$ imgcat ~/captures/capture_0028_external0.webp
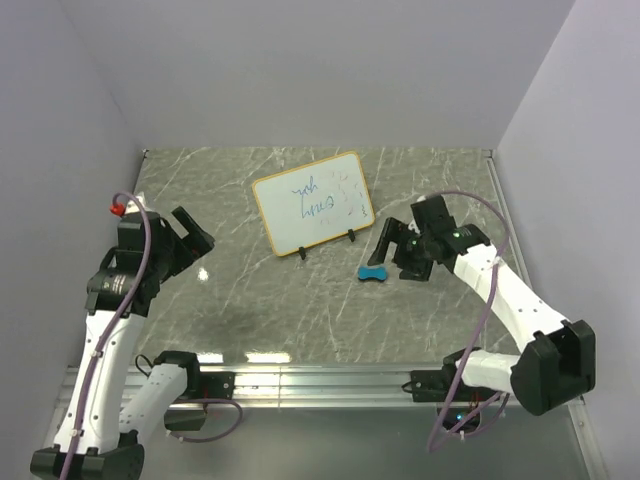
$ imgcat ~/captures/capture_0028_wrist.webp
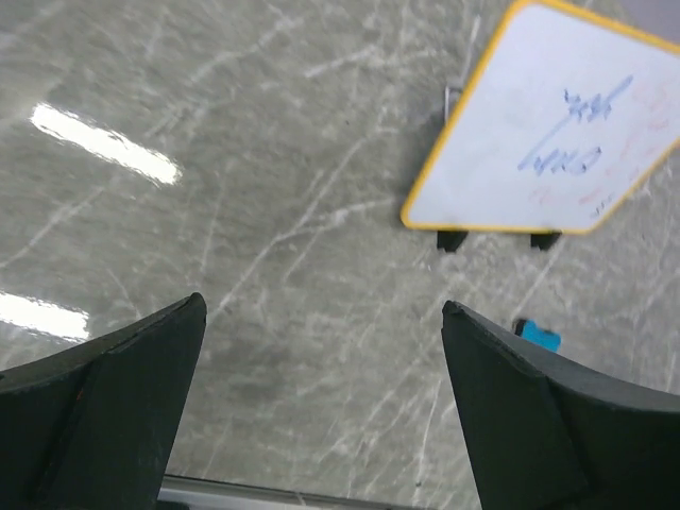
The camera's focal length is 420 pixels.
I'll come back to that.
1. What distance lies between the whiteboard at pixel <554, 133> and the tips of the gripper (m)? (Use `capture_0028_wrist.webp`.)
0.332 meters
